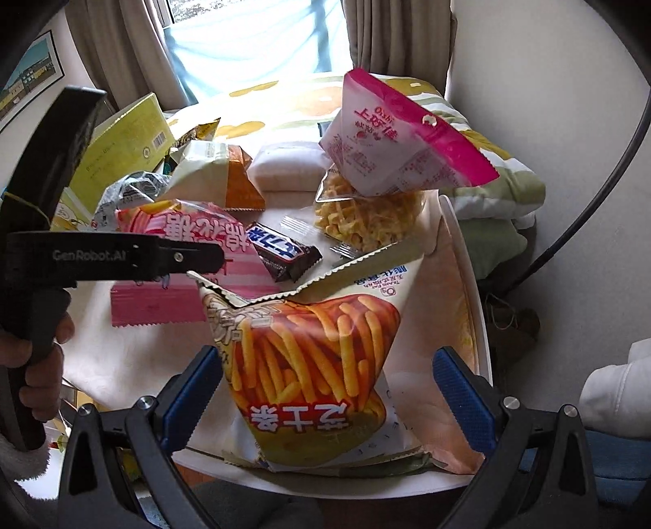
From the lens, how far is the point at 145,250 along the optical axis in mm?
81

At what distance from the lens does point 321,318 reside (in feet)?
0.281

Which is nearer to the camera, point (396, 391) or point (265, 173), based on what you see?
point (396, 391)

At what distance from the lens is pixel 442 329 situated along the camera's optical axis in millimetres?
145

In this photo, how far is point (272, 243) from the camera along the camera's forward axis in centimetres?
17.9

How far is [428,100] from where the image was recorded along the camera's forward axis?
2.261 ft

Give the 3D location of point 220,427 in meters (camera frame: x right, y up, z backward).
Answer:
(-0.069, -0.096, -0.131)

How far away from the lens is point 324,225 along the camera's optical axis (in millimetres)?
196

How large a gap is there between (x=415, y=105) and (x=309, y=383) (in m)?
0.136

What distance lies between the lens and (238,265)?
151 mm

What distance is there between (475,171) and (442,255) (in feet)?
0.221

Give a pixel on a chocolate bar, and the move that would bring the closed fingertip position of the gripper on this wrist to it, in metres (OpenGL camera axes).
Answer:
(284, 254), offset (-0.031, 0.054, -0.044)

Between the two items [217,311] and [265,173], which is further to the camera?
[265,173]

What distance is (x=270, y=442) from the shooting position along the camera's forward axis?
0.074m

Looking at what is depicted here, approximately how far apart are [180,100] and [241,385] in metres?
1.836

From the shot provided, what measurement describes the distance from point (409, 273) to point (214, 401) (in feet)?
0.471

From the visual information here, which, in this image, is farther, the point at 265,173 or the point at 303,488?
the point at 265,173

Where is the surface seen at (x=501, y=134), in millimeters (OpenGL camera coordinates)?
(618, 510, -612)
